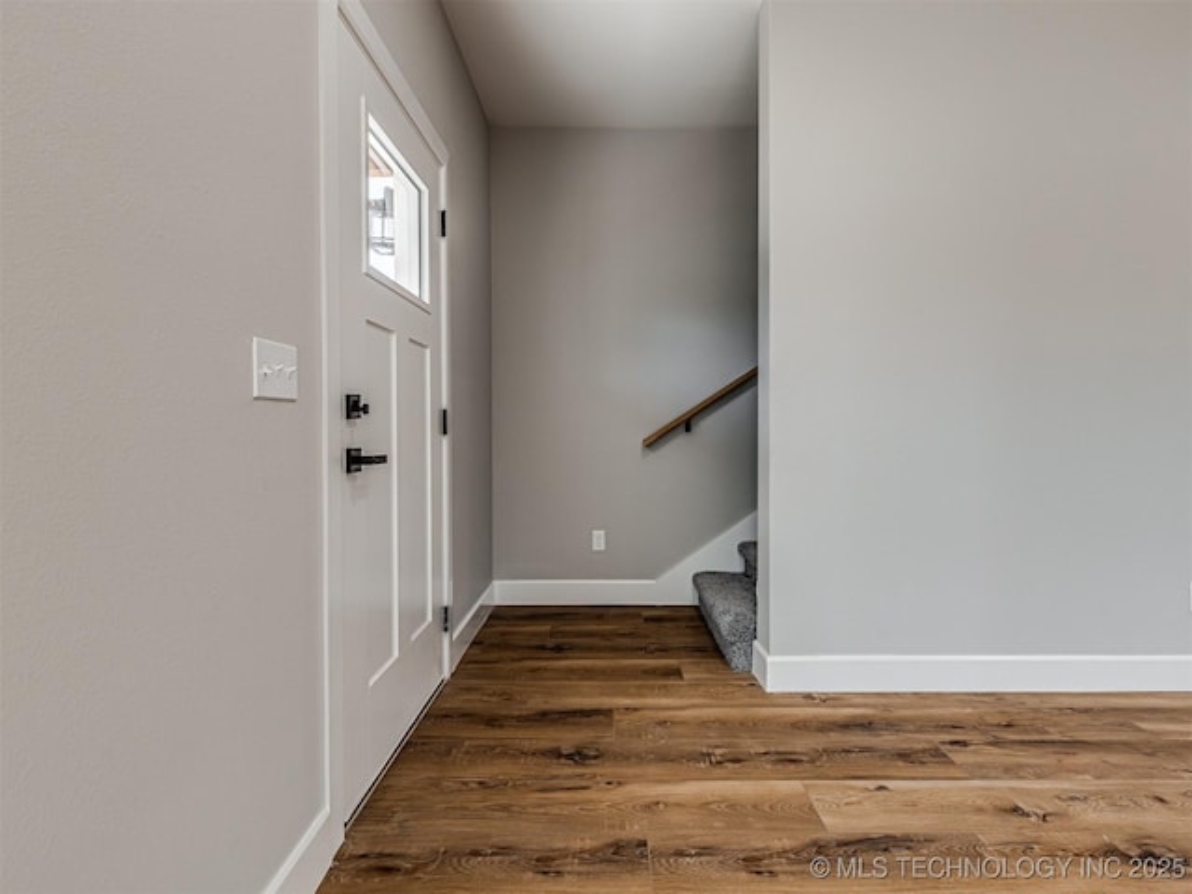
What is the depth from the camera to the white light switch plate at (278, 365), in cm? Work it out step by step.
Opposite edges: (274, 341), (274, 400)
Physical size across the line of sight ≈ 10.8 cm
Size in pixels = 400 - 341 = 59 px
Focal length ≈ 640 px
Depth = focal length · physical size / size in pixels = 640 · 10.8 / 59 = 117.2 cm
